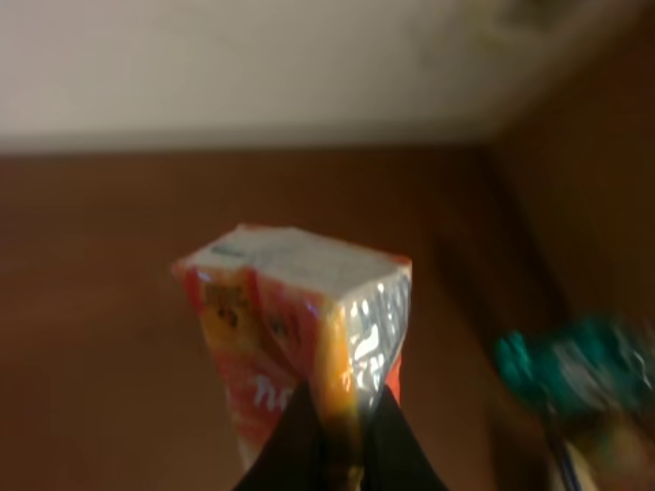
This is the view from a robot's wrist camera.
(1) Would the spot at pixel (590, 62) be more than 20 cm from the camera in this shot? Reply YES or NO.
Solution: YES
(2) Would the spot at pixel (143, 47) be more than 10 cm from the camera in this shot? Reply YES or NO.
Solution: YES
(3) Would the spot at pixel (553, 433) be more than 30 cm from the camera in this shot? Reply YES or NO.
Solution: YES
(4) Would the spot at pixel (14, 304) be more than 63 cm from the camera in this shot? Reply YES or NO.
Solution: NO
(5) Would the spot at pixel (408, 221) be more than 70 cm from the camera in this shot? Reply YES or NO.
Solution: NO
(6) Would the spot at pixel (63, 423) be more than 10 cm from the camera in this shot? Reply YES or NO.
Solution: YES
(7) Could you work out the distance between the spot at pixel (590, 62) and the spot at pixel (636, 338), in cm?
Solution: 30.9
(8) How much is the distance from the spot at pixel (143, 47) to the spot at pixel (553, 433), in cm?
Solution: 51.3
